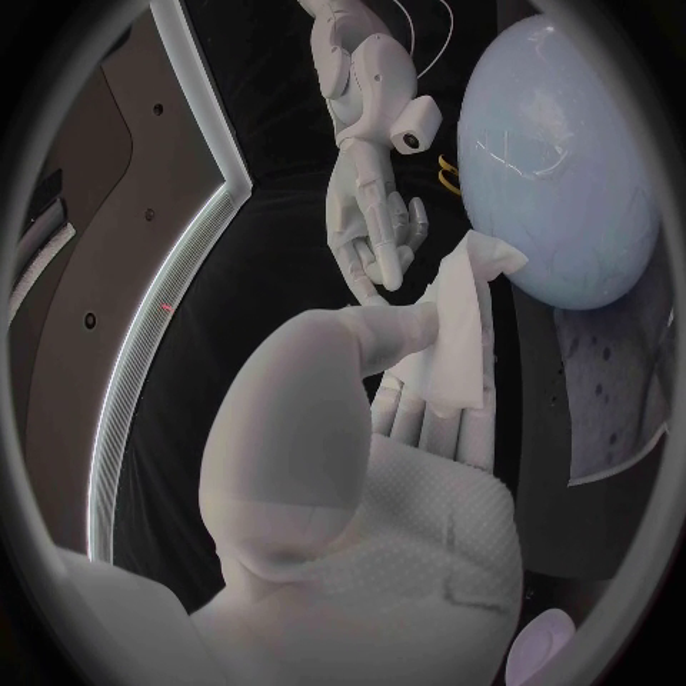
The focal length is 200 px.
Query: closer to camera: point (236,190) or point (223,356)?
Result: point (223,356)
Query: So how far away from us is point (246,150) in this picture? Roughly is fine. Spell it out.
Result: forty-two inches
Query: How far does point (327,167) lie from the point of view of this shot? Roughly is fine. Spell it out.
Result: forty inches
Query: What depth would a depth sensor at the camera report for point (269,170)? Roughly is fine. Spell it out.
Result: forty-six inches
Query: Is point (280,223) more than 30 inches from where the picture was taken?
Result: yes
